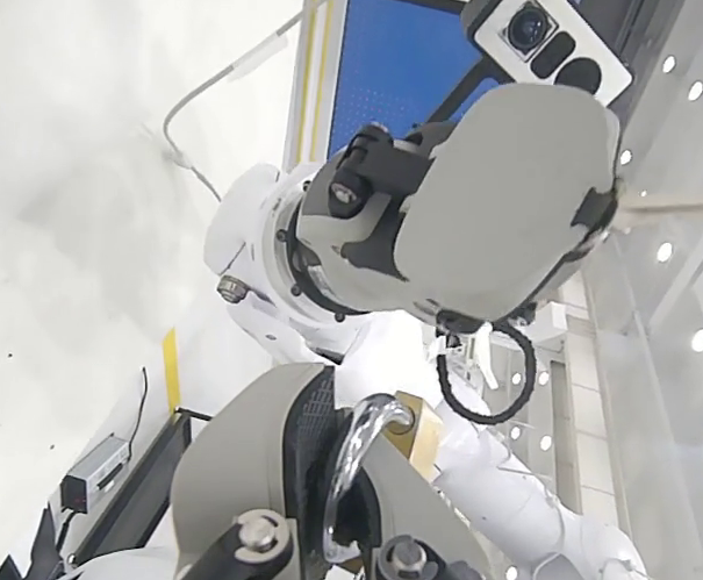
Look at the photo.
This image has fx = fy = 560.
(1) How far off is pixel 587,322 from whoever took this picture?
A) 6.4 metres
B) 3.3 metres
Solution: A) 6.4 metres
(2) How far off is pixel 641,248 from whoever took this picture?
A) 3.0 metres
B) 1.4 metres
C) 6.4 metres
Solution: C) 6.4 metres
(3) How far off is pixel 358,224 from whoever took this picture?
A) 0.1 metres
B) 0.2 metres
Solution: B) 0.2 metres
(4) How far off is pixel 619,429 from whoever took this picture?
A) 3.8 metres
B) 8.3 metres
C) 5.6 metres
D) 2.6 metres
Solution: C) 5.6 metres
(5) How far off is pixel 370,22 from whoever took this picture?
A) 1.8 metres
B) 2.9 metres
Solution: B) 2.9 metres
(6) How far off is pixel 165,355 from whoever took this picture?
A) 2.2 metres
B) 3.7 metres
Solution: A) 2.2 metres
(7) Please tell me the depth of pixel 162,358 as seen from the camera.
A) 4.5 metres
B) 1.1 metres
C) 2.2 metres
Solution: C) 2.2 metres
